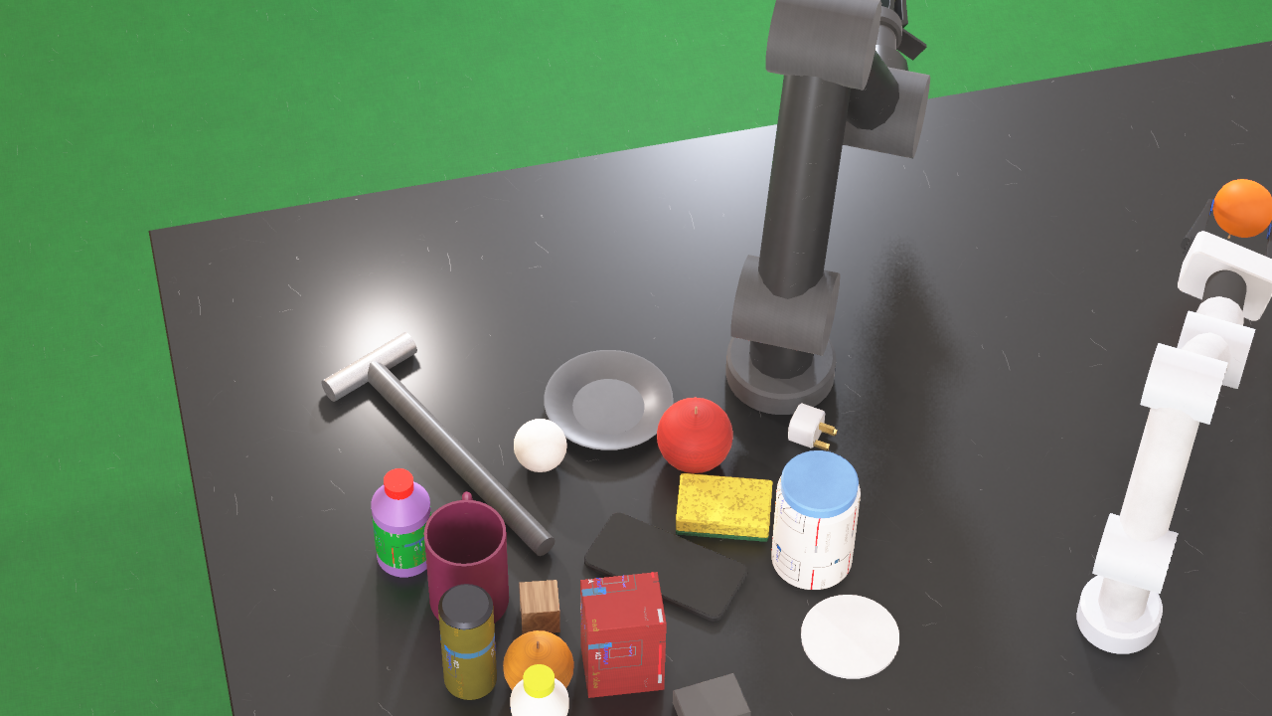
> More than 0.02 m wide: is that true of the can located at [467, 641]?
Yes.
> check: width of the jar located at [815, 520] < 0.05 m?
No.
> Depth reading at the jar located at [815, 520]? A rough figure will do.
~2.6 m.
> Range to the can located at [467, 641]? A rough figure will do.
~2.5 m.
